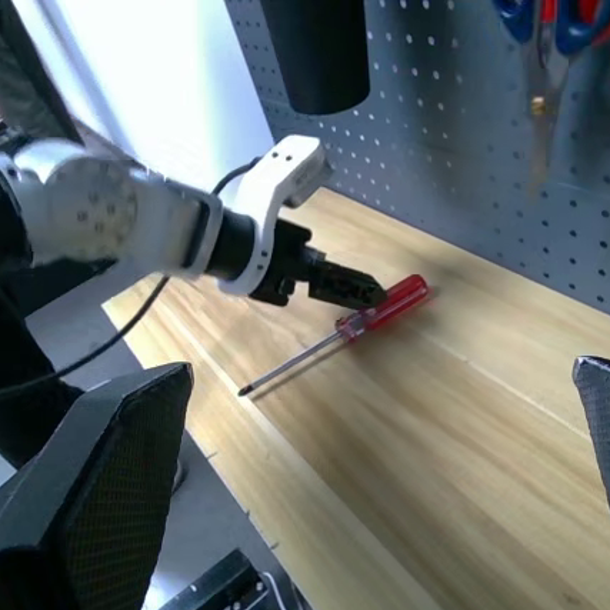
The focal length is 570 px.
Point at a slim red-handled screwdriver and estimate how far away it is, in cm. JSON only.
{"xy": [412, 292], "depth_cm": 47.6}
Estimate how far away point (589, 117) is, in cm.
33.6
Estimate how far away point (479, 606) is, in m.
0.29
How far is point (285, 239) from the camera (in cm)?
39.9
